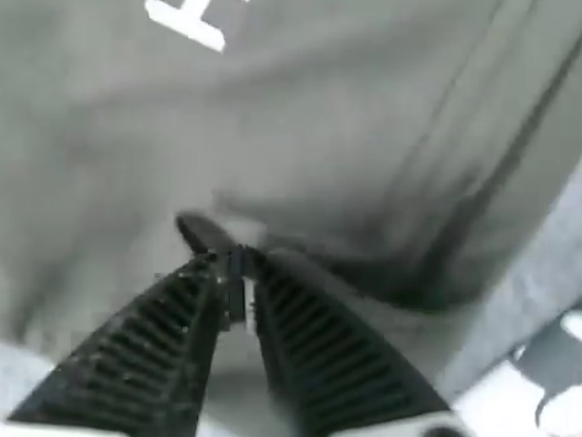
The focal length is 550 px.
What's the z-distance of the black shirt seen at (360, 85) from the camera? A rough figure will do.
14 cm.
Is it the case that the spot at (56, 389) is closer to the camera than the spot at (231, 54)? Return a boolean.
True
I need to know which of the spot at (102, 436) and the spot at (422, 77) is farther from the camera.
The spot at (422, 77).
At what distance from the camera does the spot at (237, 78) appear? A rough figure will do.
14 cm.
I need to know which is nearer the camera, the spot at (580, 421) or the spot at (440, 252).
The spot at (440, 252).
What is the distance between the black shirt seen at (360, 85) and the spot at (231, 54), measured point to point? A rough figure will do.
3 cm.
